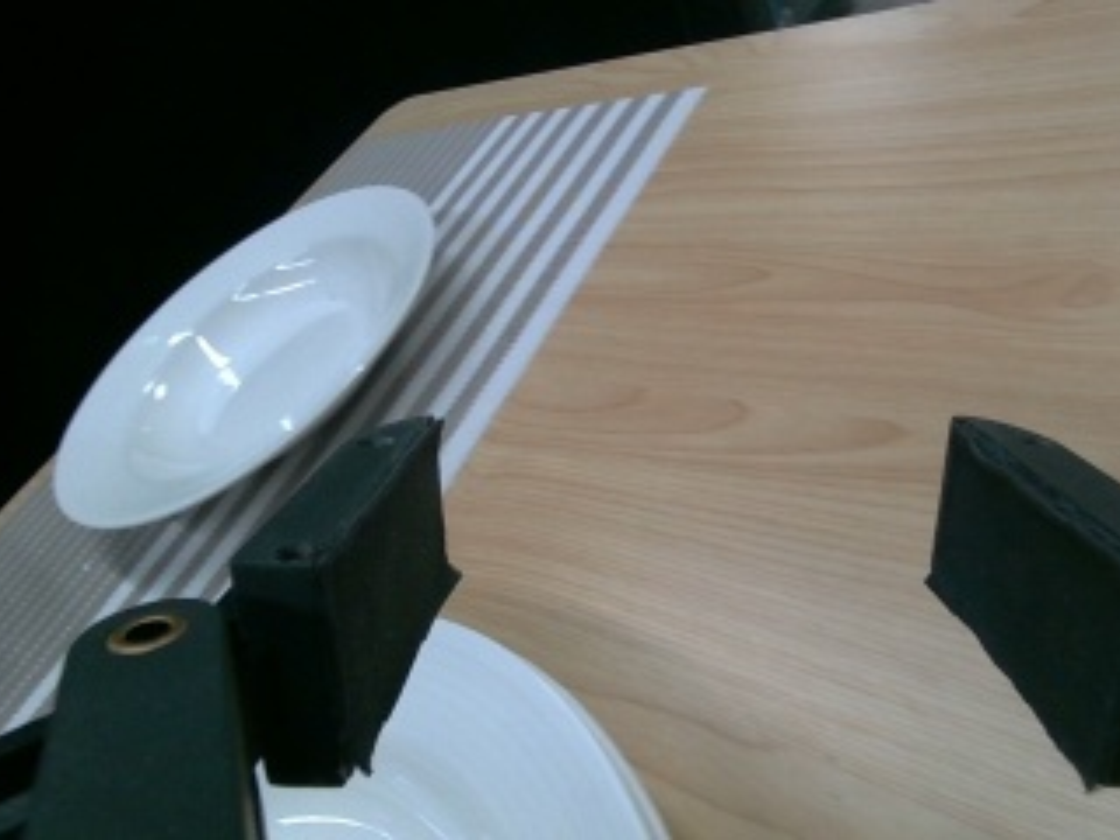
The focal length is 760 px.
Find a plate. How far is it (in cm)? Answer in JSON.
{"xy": [257, 344], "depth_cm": 40.7}
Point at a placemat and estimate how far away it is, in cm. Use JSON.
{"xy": [530, 180], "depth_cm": 41.1}
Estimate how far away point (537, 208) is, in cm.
38.9
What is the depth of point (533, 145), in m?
0.439
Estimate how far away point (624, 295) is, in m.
0.312
